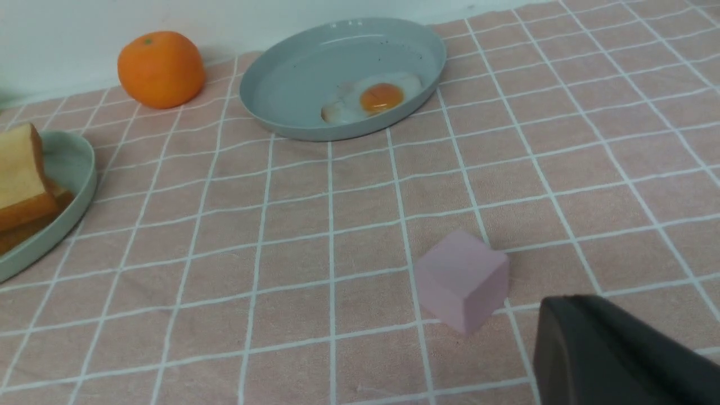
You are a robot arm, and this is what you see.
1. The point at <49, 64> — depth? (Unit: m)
Around 0.548 metres.
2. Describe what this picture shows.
A table with a checked brownish-pink cloth holds an orange fruit, a plate with a fried egg, another plate with bread on it, and a small pink block, with part of a dark gripper at the lower right.
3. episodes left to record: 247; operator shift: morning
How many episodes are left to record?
There are 247 episodes left to record.
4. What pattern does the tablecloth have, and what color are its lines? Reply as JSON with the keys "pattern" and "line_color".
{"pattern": "grid", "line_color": "white"}
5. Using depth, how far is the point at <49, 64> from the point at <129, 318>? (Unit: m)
Around 0.378 metres.
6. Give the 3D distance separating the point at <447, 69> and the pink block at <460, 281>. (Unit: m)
Around 0.273 metres.
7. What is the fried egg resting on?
The fried egg is on a round gray-blue plate.
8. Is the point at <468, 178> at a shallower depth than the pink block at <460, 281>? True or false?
False.
